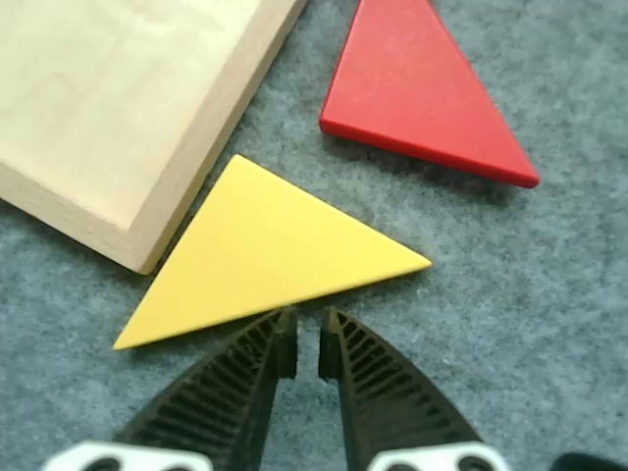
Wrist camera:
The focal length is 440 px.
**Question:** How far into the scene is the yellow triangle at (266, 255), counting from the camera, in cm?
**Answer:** roughly 12.9 centimetres

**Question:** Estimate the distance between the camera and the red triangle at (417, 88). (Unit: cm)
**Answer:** roughly 13.3 centimetres

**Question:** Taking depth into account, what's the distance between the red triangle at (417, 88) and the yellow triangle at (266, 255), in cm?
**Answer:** roughly 6.7 centimetres

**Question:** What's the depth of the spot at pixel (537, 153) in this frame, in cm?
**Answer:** roughly 13.9 centimetres

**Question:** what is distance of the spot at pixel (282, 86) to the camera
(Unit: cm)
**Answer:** roughly 14.6 centimetres

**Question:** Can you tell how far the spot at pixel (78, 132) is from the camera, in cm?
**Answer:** roughly 14.3 centimetres

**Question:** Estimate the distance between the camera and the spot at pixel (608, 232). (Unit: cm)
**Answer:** roughly 13.5 centimetres

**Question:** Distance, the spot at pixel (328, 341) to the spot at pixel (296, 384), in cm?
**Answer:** roughly 2.8 centimetres

